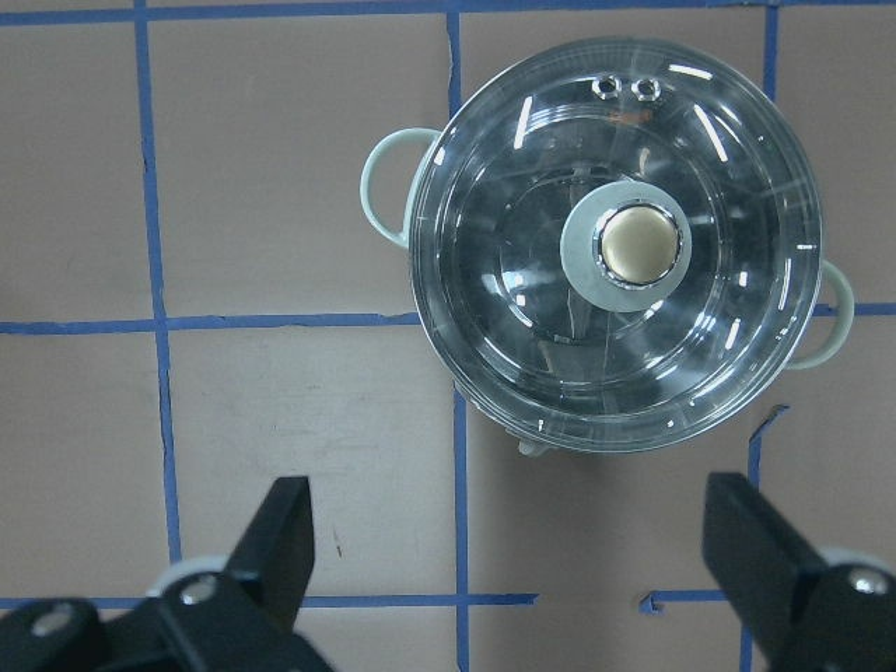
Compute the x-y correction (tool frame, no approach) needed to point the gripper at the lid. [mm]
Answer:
62 mm right / 60 mm up.
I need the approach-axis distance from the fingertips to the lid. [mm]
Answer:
About 179 mm.
